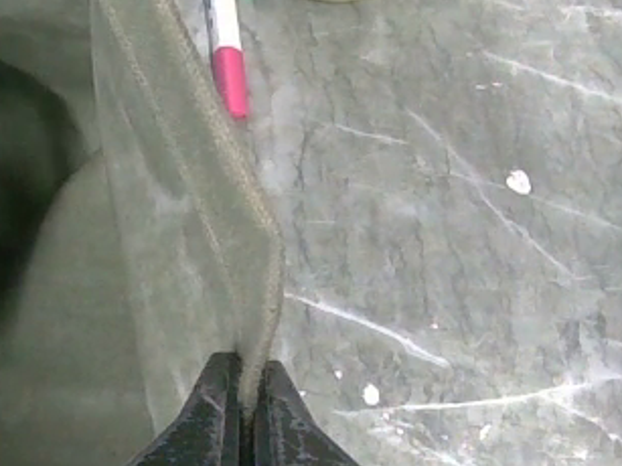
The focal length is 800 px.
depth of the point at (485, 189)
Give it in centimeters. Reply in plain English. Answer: From where the picture was taken, the point at (485, 189) is about 33.5 cm away.
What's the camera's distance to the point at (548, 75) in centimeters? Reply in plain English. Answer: In this image, the depth of the point at (548, 75) is roughly 34.4 cm.
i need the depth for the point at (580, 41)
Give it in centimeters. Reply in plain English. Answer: As far as I can tell, the point at (580, 41) is 34.6 cm from the camera.
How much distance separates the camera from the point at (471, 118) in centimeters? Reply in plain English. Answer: In this image, the depth of the point at (471, 118) is roughly 34.2 cm.
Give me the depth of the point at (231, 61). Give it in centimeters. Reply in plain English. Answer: The point at (231, 61) is at a depth of 34.5 cm.
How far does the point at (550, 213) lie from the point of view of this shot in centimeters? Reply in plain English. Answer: The scene depth at the point at (550, 213) is 33.2 cm.
